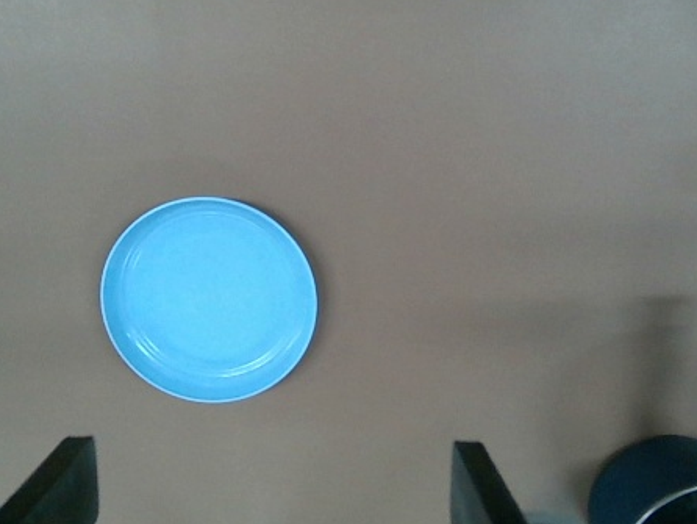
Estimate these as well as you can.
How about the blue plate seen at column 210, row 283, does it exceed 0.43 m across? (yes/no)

No.

